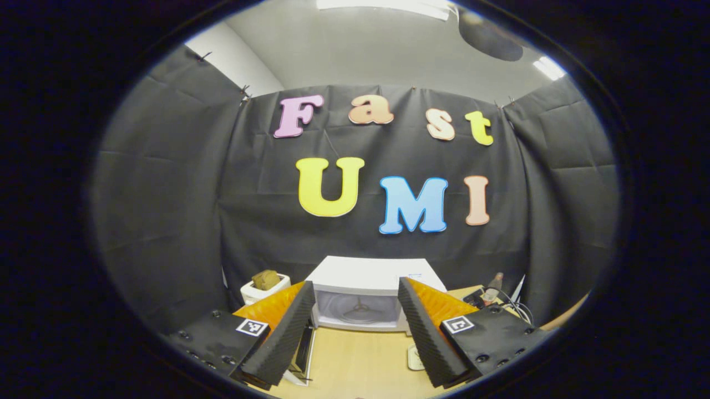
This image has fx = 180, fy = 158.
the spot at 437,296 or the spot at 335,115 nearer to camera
The spot at 437,296

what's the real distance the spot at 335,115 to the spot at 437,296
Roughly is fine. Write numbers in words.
One hundred six centimetres

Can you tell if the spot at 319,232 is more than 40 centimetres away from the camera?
Yep

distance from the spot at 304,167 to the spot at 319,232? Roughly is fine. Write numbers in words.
Thirty-nine centimetres

